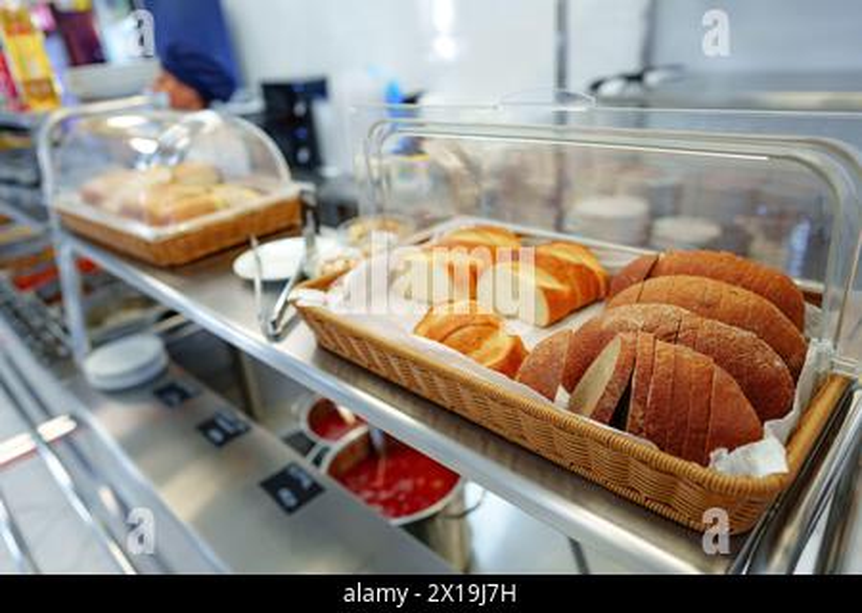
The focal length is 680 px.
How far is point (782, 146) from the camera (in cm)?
58.5
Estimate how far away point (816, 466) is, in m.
0.540
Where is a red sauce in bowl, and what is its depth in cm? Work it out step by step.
Pixel: (399, 481)
Edges: (336, 477), (456, 483)
Apparent size = sqrt((456 - 336)**2 + (483 - 477)**2) = 120 px
Real size ~ 21.7 cm
Depth = focal length * real size / apparent size = 680 * 21.7 / 120 = 123.0 cm
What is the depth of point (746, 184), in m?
1.208
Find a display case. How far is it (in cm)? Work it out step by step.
Pixel: (167, 181)
Edges: (46, 165), (299, 200)
Apparent size = sqrt((299 - 46)**2 + (200 - 165)**2) = 255 px
Real size ~ 46.4 cm
Depth = focal length * real size / apparent size = 680 * 46.4 / 255 = 123.7 cm
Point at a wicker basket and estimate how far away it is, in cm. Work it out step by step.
Pixel: (579, 433)
Edges: (299, 311), (778, 491)
Apparent size = sqrt((778 - 299)**2 + (491 - 311)**2) = 512 px
Real size ~ 41.6 cm
Depth = focal length * real size / apparent size = 680 * 41.6 / 512 = 55.2 cm
